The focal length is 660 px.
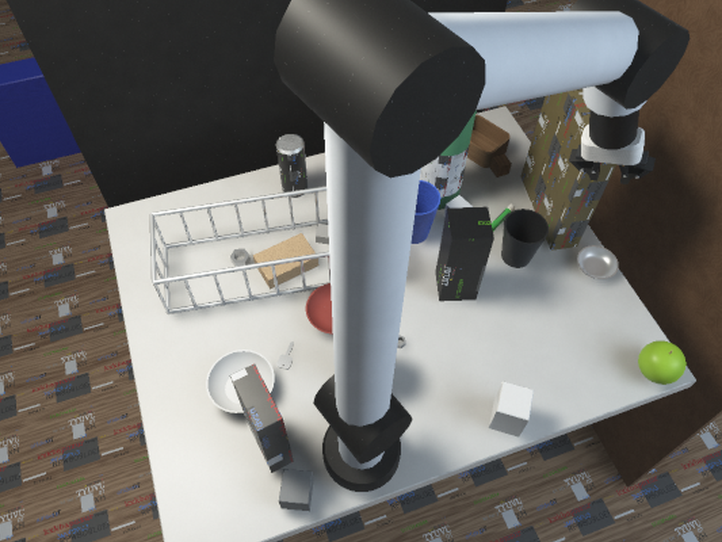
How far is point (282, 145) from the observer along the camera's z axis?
1.226 m

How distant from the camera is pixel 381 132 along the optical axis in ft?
1.232

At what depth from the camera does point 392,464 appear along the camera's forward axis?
3.282ft

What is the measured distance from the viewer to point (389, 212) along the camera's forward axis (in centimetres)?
48.3

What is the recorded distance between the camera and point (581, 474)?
6.225 feet

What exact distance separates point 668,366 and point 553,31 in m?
0.727

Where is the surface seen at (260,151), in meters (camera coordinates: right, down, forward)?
(-0.225, -0.269, 1.468)

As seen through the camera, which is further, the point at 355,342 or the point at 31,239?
the point at 31,239

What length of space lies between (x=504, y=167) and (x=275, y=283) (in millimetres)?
534

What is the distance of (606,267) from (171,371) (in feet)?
2.663

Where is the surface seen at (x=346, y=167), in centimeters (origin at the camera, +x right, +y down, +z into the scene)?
(-1.0, -7.1, 45.0)

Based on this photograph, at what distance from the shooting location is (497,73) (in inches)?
18.21

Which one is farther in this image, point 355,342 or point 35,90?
point 35,90

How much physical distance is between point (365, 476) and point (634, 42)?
68.8 centimetres

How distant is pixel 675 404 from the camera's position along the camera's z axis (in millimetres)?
1543

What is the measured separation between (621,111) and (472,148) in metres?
0.637

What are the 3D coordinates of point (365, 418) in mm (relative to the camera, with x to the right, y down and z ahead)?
(5, 183, 821)

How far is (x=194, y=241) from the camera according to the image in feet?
4.121

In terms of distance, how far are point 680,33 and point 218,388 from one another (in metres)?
0.829

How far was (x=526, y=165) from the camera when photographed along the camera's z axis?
1.324m
